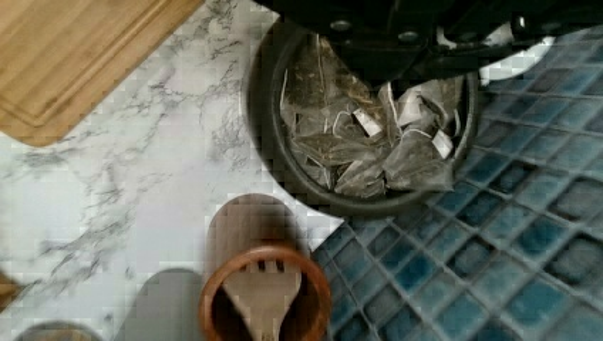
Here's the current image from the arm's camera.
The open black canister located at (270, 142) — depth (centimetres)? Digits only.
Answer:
27.5
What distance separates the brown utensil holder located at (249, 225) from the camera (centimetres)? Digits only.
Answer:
33.2
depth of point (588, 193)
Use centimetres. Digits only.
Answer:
26.1
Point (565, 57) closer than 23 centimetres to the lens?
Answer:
no
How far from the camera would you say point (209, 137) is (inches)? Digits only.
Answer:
15.9
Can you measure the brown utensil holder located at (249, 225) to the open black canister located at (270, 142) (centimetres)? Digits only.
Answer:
8.5
